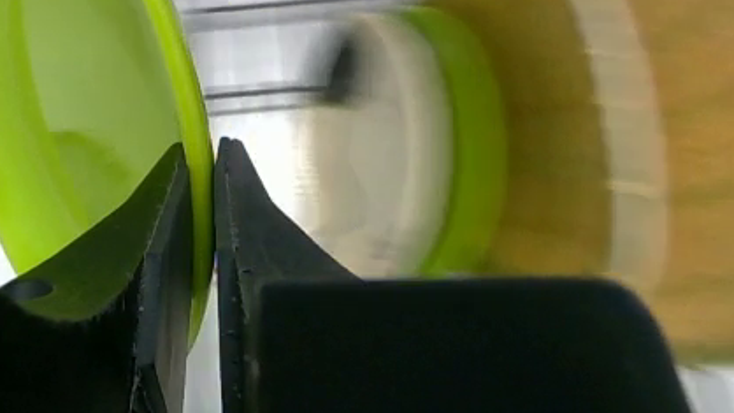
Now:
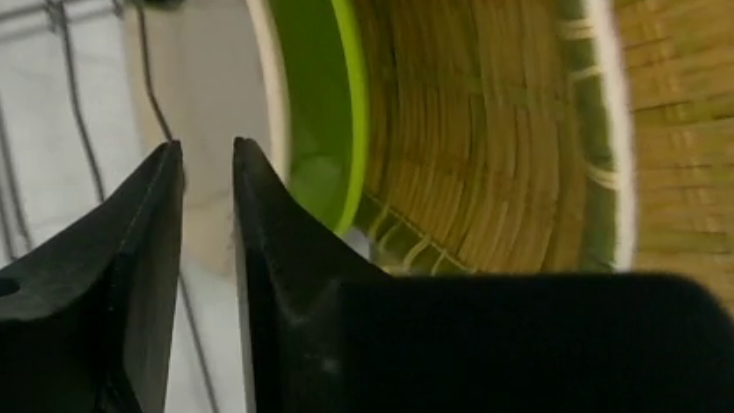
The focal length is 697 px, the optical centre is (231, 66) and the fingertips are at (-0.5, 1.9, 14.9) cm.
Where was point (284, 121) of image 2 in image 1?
[418, 192]
